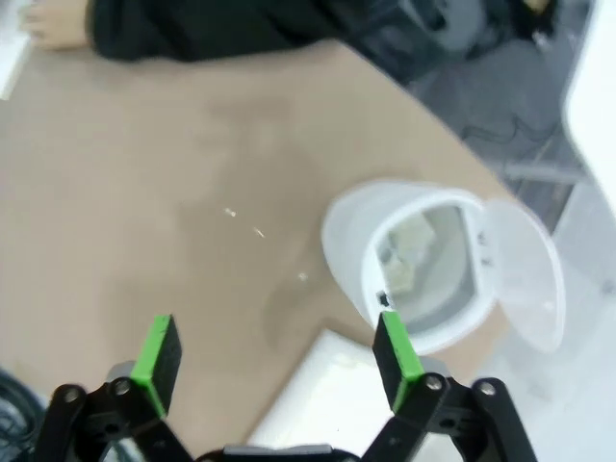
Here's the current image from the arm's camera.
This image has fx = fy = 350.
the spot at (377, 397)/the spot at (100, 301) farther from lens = spot at (377, 397)
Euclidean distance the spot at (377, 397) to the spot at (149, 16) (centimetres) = 53.6
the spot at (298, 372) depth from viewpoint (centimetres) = 41.7
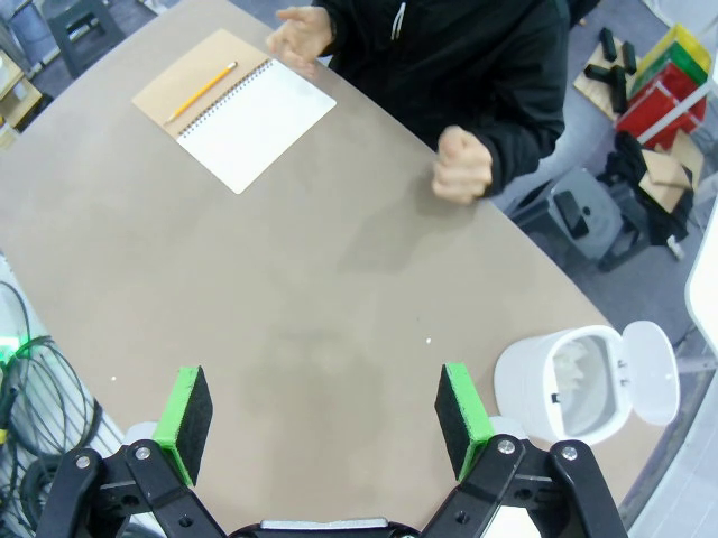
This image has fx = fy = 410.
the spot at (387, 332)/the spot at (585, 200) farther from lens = spot at (585, 200)
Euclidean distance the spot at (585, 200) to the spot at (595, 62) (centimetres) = 136.4
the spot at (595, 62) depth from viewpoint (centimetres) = 183.2
